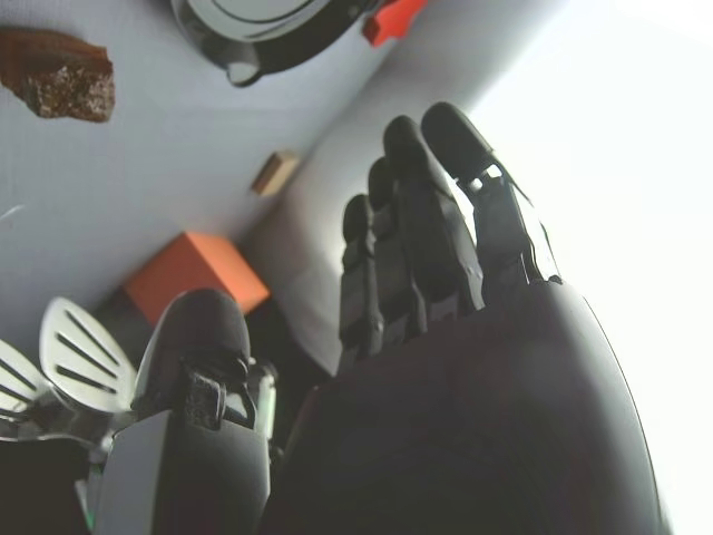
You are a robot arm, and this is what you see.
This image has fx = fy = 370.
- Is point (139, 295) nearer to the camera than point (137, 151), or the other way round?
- point (137, 151)
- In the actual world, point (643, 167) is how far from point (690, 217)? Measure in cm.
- ~7.4 cm
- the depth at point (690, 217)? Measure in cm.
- ~38.6 cm
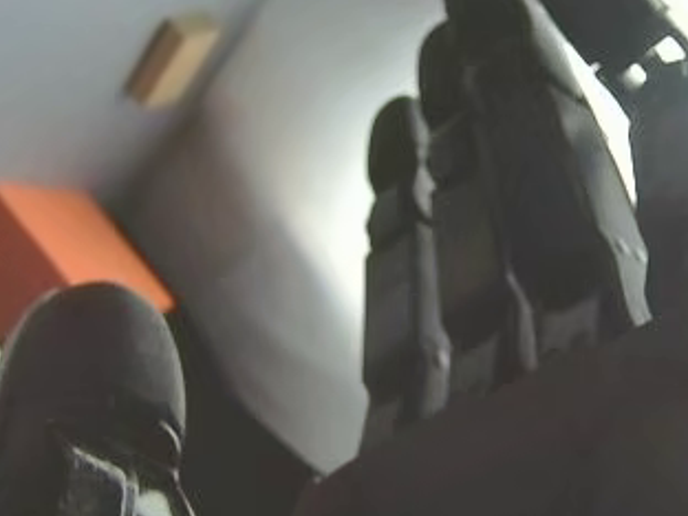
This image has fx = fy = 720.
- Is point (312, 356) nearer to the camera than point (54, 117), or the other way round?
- point (54, 117)
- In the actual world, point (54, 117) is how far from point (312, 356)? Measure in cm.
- ~28.1 cm
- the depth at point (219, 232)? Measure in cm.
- ~60.4 cm
